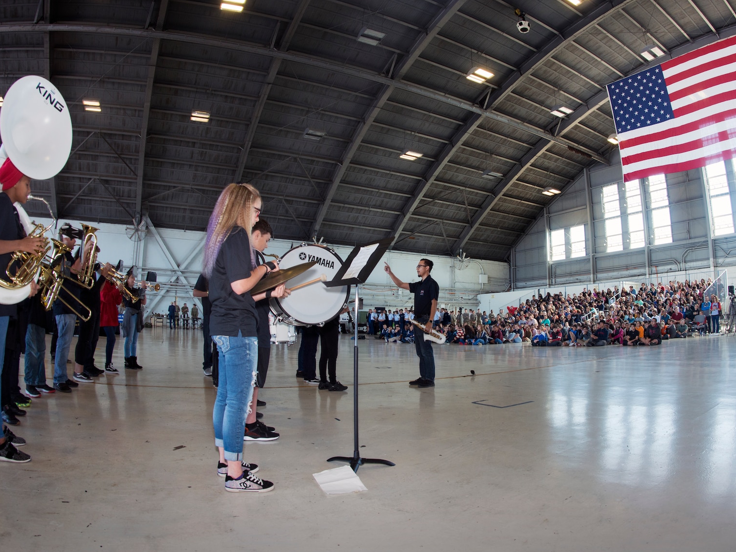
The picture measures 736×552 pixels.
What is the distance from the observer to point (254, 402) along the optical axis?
3.60 meters

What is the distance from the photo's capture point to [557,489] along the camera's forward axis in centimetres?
221

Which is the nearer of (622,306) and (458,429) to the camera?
(458,429)

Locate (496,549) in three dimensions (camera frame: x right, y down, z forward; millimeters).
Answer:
(482, 1020, 1700)

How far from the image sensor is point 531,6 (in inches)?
723

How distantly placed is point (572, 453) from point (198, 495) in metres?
2.14

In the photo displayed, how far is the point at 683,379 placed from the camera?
18.1ft

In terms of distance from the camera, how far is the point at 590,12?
1864 cm

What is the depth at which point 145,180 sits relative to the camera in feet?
82.4

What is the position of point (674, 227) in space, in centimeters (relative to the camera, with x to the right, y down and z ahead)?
(1869, -294, 2686)

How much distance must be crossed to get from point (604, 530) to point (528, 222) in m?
35.6

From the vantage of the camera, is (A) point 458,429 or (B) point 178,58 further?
(B) point 178,58

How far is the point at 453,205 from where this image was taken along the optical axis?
30902mm

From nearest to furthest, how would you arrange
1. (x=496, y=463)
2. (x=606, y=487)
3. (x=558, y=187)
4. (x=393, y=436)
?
(x=606, y=487), (x=496, y=463), (x=393, y=436), (x=558, y=187)

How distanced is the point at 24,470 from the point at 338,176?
78.1 ft

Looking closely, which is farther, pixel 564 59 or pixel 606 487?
pixel 564 59

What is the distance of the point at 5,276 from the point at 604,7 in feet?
72.1

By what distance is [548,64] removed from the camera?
21.7m

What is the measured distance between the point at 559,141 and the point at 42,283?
27.5 m

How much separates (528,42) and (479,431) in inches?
847

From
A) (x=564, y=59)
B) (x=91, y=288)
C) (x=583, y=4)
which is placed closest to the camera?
(x=91, y=288)

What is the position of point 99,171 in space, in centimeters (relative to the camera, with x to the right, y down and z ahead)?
(-1325, -518, 2459)

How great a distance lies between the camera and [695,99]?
43.3 ft
